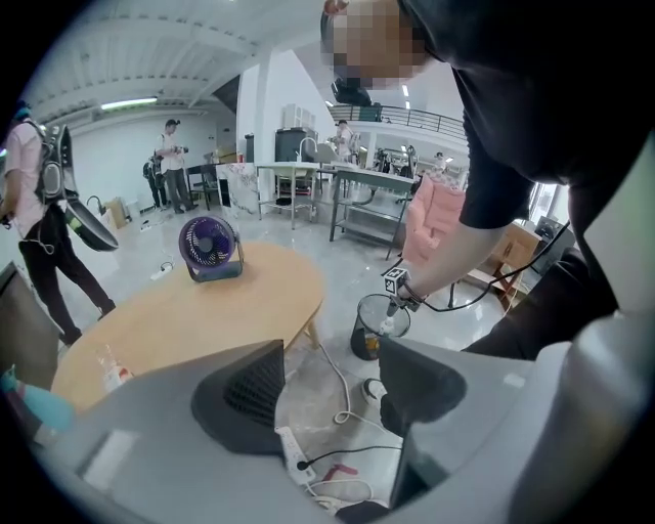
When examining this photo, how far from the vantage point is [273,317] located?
33.7 centimetres

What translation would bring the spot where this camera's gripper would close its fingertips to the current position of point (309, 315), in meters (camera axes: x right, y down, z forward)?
(-0.053, 0.066, 0.243)

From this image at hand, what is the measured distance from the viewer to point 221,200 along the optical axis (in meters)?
2.063

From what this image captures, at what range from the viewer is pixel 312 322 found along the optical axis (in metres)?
0.603

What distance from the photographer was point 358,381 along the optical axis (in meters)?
0.597

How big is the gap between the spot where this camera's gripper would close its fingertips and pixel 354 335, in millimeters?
644

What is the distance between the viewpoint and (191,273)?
372mm

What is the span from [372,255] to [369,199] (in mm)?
581

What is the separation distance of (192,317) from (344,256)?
129.9 cm

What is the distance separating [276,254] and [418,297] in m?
0.515

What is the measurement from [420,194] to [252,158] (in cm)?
265.0

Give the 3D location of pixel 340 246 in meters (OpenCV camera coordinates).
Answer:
(0.123, -0.205, 1.654)

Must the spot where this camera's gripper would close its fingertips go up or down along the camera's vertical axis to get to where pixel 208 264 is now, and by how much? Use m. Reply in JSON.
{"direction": "up", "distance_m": 0.055}

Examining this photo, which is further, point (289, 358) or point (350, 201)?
point (350, 201)

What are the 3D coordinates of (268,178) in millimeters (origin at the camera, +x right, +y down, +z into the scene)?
(-935, -1348, 2138)

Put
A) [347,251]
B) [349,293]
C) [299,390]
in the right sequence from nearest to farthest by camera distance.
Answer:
[299,390] → [349,293] → [347,251]

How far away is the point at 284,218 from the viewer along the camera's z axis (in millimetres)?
2228

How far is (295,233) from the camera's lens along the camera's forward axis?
1.795 metres

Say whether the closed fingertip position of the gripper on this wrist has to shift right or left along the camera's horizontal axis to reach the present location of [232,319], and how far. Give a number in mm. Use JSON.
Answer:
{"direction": "left", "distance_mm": 229}

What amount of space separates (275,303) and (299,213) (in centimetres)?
217.7

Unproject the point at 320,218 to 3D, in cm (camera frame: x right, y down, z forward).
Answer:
(-11.5, -67.0, 216.4)

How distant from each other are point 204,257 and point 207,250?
3.3 cm

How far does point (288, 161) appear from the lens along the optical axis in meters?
2.036

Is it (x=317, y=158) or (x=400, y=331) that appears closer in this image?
(x=400, y=331)

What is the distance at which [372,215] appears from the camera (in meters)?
1.786

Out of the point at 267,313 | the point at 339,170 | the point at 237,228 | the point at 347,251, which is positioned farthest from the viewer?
the point at 237,228

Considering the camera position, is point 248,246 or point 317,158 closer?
point 248,246
